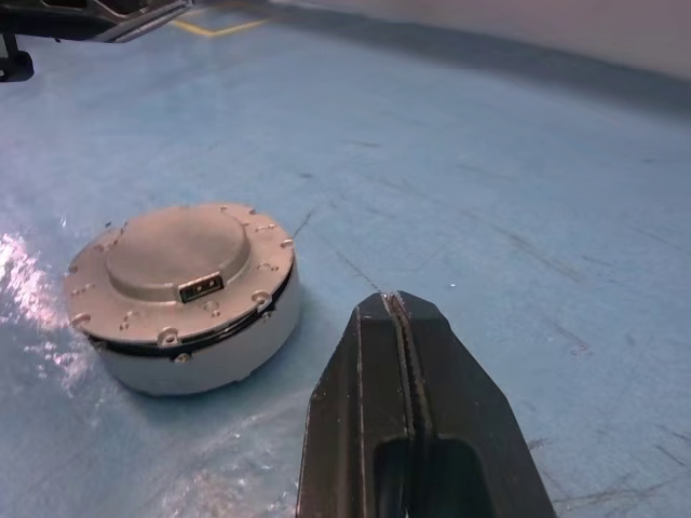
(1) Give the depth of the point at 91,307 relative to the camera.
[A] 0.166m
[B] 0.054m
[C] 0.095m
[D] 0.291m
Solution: [A] 0.166m
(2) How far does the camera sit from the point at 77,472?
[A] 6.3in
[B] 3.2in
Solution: [A] 6.3in
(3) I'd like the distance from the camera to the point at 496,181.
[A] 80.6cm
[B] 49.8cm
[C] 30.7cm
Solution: [C] 30.7cm
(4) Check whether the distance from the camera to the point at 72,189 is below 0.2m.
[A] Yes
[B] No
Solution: [B] No
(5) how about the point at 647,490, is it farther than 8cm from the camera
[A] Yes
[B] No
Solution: [A] Yes
